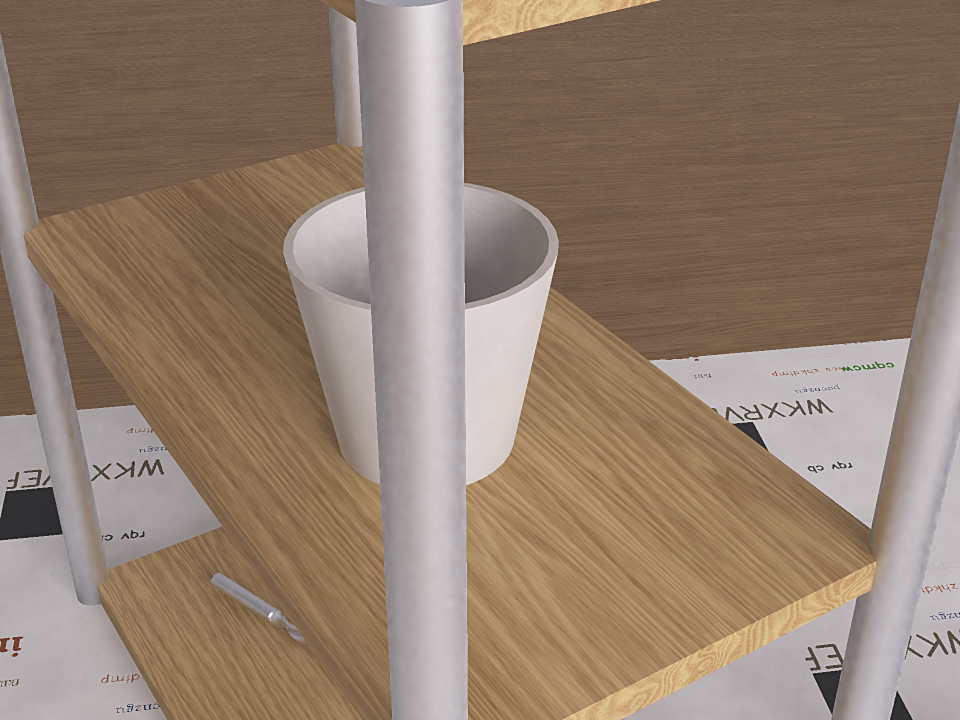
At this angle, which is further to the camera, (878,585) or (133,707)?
(133,707)

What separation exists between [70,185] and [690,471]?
2.573 meters

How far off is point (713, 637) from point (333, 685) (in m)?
0.304

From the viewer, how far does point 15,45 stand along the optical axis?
3.487m

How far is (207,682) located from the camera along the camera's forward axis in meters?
0.656

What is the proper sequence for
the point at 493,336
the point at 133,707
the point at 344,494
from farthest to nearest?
1. the point at 133,707
2. the point at 344,494
3. the point at 493,336

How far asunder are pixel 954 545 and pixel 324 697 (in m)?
0.357

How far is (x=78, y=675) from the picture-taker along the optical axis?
0.676m

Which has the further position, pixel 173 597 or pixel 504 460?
pixel 173 597

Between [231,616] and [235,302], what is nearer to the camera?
[235,302]

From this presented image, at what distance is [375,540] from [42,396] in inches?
10.92

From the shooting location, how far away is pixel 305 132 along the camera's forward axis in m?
3.046

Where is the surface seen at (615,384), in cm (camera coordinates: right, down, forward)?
(4.9, 0.9, 50.0)

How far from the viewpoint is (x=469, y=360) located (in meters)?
0.412

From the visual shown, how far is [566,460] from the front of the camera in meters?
0.462

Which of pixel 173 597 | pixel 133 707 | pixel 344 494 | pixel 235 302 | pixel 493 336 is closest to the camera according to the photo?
pixel 493 336

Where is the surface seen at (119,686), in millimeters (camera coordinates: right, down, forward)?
(-176, 160, 670)

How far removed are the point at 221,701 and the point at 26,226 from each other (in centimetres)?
23.7

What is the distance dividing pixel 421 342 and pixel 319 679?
1.405 ft

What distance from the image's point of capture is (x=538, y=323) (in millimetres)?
431

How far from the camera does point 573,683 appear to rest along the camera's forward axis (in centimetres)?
37.9

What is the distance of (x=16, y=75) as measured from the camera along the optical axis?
10.897 ft

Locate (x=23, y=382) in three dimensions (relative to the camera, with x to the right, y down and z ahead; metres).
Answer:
(-0.745, 0.037, 2.234)
